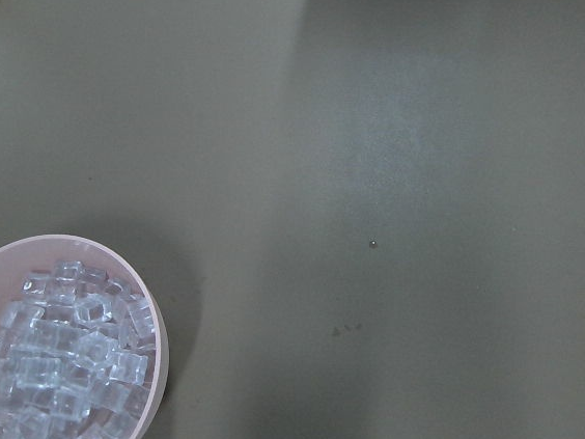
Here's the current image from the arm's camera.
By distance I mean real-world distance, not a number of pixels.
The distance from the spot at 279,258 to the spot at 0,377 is 25.5 centimeters.
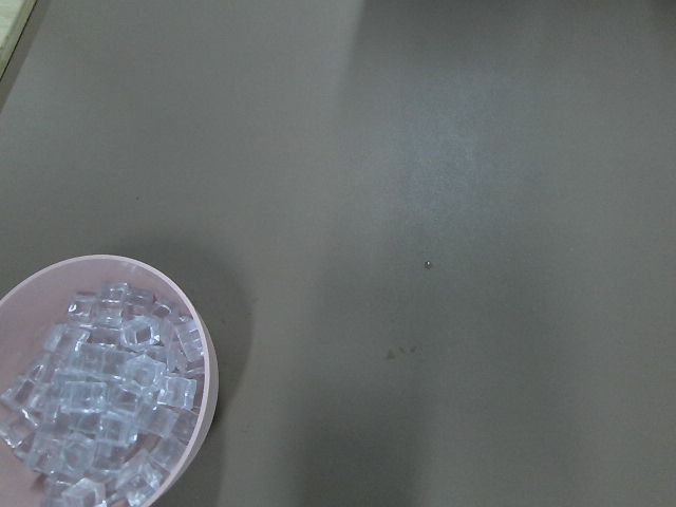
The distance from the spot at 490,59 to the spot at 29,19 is 56.2 centimeters.
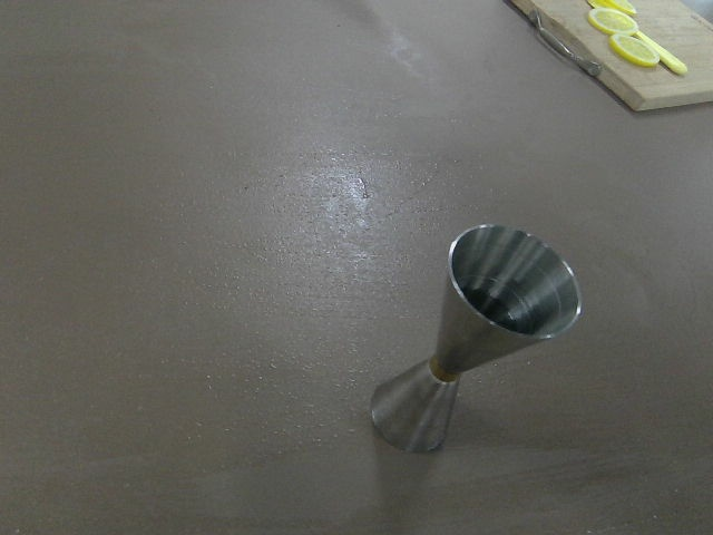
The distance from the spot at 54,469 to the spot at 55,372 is 4.4 centimeters.
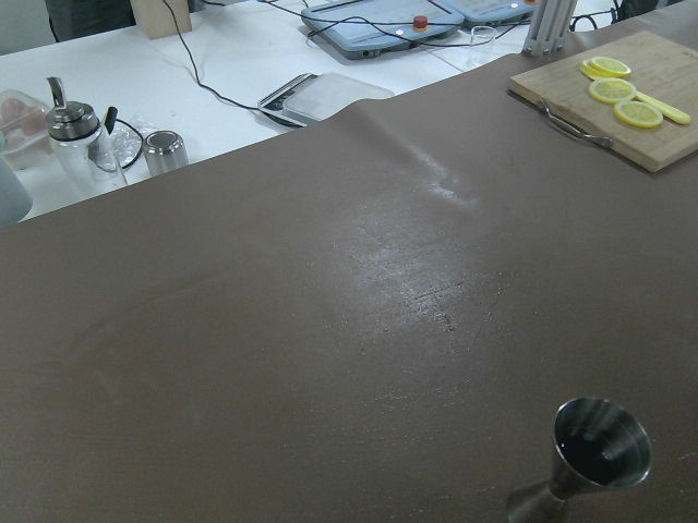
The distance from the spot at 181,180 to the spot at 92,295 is 17.4 centimeters.
